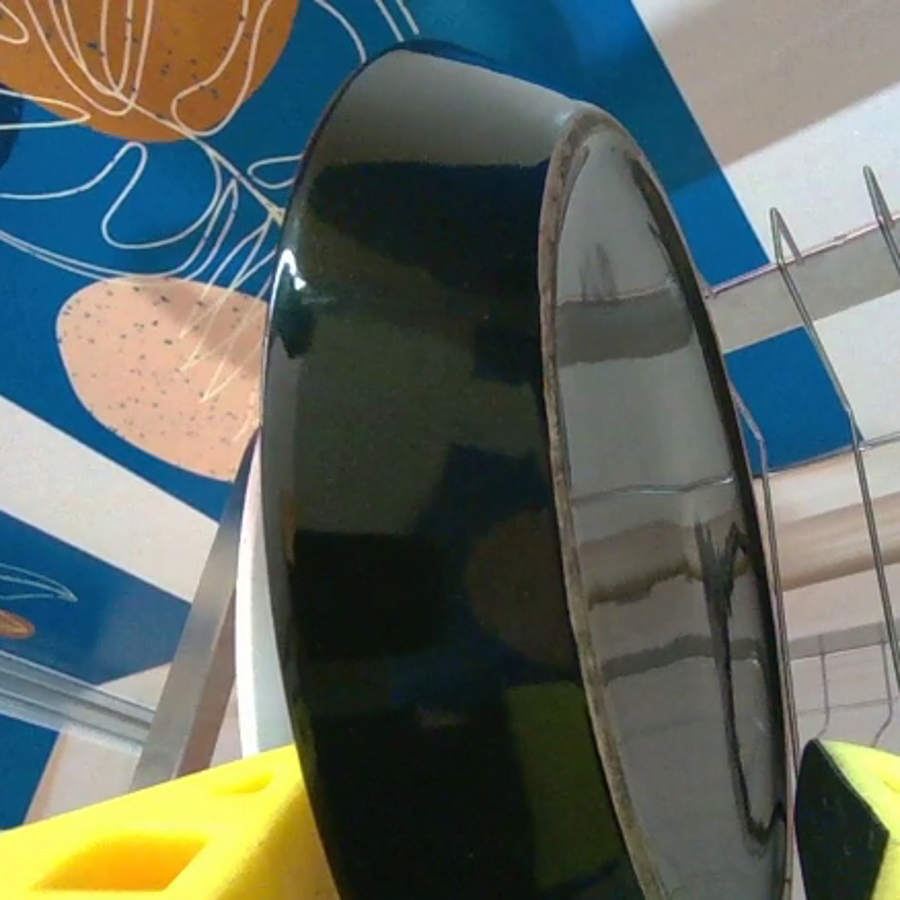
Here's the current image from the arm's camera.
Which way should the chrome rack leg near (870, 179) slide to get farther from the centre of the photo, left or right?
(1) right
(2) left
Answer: (1)
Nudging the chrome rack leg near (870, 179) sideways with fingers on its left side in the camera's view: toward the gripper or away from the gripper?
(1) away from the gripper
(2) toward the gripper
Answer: (1)
